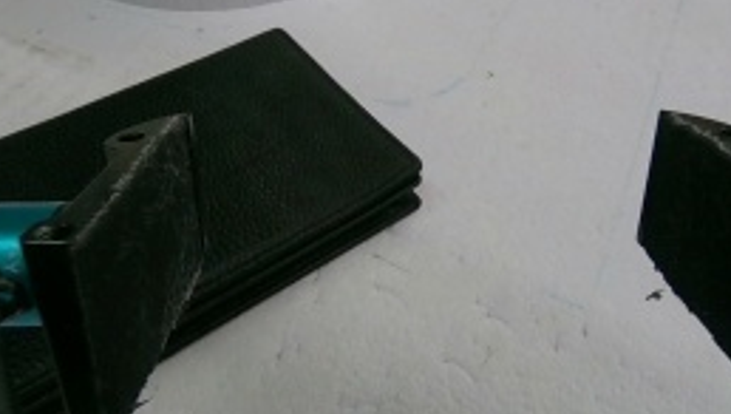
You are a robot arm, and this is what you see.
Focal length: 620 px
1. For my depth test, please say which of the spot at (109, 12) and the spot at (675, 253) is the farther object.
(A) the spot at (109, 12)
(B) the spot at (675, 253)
(A) the spot at (109, 12)
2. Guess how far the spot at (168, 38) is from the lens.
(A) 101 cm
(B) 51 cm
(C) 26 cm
(C) 26 cm
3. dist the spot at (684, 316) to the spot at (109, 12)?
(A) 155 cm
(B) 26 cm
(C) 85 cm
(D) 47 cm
(B) 26 cm
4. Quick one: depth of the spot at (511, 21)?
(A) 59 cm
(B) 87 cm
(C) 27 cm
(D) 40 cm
(C) 27 cm
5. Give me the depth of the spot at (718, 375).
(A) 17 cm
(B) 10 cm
(A) 17 cm
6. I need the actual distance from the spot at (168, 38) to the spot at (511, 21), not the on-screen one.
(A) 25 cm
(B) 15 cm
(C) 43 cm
(B) 15 cm
